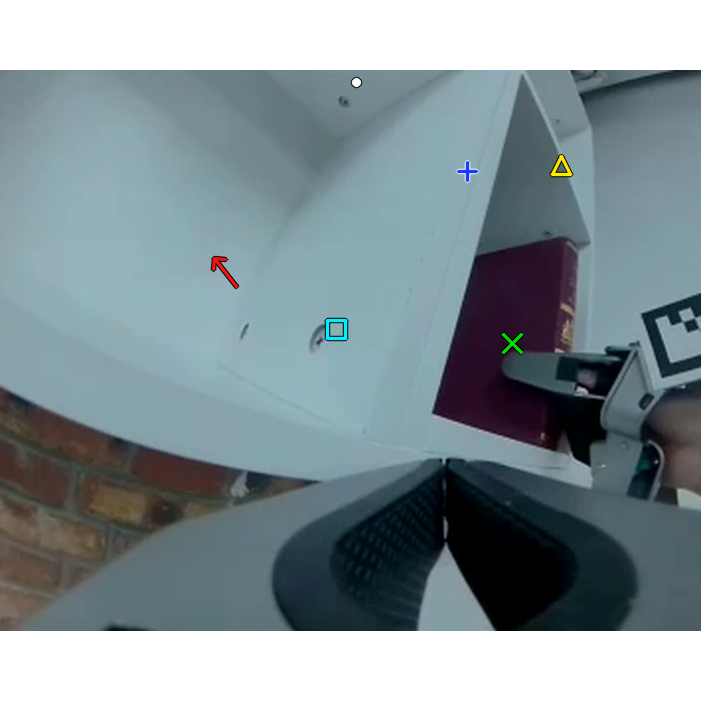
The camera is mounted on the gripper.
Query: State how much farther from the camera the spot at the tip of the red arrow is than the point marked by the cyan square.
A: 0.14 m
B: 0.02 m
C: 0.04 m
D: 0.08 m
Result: A
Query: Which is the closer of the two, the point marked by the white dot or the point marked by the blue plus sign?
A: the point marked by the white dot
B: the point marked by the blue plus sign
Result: B
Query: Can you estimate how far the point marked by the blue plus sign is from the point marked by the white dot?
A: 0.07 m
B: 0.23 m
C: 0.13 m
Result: B
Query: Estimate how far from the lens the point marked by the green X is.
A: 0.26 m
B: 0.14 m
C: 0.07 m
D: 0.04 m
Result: A
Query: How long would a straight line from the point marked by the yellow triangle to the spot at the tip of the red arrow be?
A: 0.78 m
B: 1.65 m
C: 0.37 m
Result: C
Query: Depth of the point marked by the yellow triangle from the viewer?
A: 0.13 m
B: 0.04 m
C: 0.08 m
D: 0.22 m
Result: D
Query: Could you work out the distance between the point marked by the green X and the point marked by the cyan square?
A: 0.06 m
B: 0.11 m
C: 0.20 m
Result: C
